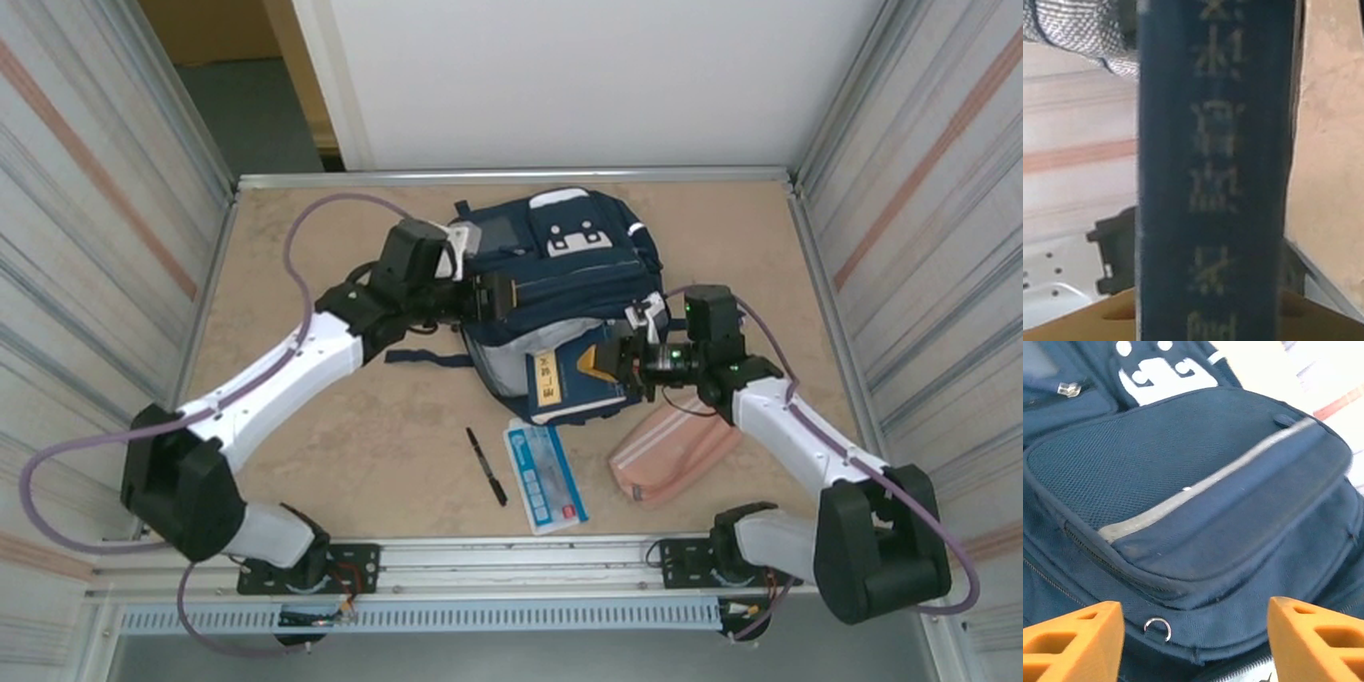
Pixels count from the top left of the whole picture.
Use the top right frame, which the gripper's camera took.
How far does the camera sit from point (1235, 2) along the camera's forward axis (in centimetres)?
4.5

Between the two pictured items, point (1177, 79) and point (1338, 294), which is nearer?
point (1177, 79)

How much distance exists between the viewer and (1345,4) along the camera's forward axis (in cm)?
33.9

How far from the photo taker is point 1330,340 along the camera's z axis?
75 millimetres

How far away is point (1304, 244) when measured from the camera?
18.41 inches

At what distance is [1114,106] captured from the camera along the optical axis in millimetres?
807

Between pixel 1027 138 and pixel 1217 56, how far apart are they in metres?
0.774

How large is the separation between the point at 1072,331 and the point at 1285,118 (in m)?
0.045

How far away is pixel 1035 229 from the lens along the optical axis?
844 mm

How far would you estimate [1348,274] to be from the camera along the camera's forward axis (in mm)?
405

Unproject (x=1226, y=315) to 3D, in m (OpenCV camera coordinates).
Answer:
(0.003, 0.012, 0.051)

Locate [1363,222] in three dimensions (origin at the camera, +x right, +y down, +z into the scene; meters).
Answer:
(0.108, 0.033, 0.373)

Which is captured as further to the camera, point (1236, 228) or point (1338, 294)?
point (1338, 294)

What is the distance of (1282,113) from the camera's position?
4.8 centimetres

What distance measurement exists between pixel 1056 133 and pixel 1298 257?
1.416 feet

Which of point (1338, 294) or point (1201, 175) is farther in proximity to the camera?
point (1338, 294)

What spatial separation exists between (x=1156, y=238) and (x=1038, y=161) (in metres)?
0.782

